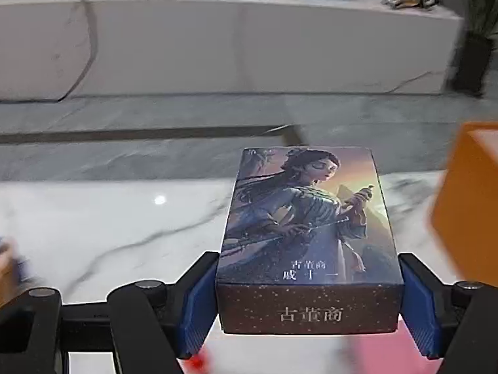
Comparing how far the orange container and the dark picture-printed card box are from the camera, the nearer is the dark picture-printed card box.
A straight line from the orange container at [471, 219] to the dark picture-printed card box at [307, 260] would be 12 inches long.
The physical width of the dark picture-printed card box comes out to 2 inches.
